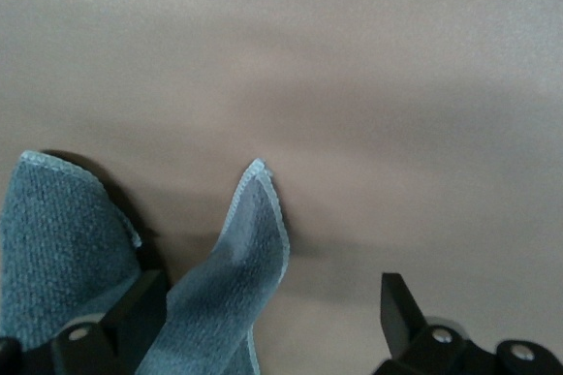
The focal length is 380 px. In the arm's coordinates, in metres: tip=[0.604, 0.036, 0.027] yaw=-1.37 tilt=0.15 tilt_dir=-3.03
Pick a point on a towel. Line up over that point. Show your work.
Towel: at (227, 298)
Where the gripper would land: (279, 260)
Offset right in the picture ≈ -0.022 m
Offset up in the picture ≈ -0.008 m
Picture right, in the arm's axes = (cos(yaw), sin(yaw)) = (cos(-1.37), sin(-1.37)) = (0.199, -0.980)
Picture up, in the arm's axes = (-sin(yaw), cos(yaw)) = (0.980, 0.199)
Move = offset right × picture right + offset up × picture up = -0.022 × (0.199, -0.980) + (-0.008) × (0.980, 0.199) = (-0.012, 0.020) m
Goal = tip + move = (0.604, 0.036) + (-0.012, 0.020) = (0.592, 0.056) m
Length of the move = √((-0.012)² + 0.020²) = 0.023 m
Lined up before moving (within 0.02 m)? 0.023 ≥ 0.02, so no
